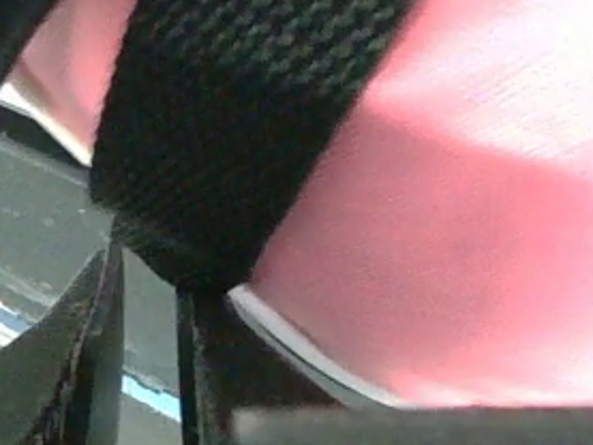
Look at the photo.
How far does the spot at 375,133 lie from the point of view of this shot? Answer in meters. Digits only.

0.094

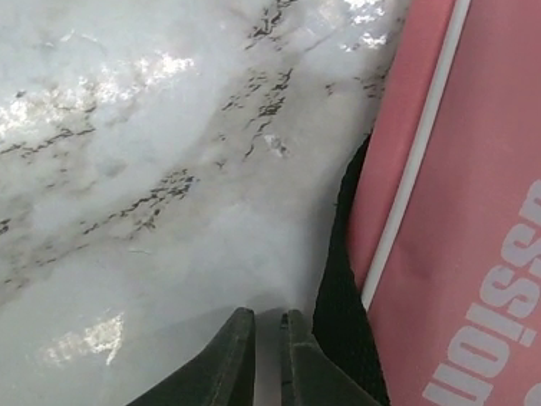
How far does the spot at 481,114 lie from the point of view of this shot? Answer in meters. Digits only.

0.130

